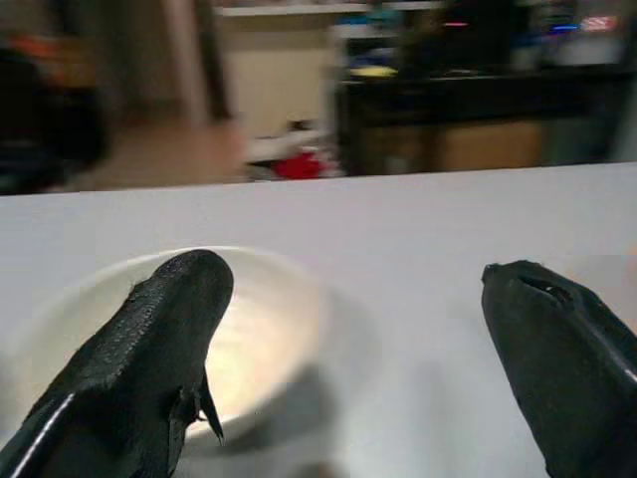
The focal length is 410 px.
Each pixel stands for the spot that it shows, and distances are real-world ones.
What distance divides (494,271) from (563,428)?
0.038 m

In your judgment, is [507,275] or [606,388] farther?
[507,275]

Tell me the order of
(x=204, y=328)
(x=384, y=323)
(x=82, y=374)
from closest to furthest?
(x=82, y=374) → (x=204, y=328) → (x=384, y=323)

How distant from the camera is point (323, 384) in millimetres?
264

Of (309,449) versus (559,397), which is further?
(309,449)

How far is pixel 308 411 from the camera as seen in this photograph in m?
0.249

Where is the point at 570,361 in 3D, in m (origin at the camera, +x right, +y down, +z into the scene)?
(0.043, 0.021, 0.070)

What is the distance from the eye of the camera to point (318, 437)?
0.234m

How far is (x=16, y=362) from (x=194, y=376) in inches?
8.33

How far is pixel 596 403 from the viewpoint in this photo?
6.5cm

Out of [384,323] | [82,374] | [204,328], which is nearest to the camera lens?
[82,374]

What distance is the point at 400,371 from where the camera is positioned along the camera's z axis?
0.271m

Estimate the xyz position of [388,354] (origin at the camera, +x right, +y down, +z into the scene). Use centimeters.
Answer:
(4.7, 7.9, 28.4)

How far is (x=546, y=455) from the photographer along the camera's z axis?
7.8cm

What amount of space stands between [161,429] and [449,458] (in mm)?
194

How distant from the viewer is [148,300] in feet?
0.231

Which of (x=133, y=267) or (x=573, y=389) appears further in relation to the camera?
(x=133, y=267)

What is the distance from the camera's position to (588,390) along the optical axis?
67 mm

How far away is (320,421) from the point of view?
243 millimetres

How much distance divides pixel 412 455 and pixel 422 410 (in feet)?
0.098

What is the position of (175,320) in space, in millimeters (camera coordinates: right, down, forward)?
(-26, 14, 72)

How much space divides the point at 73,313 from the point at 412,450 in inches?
8.74

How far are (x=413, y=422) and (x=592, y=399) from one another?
0.624ft
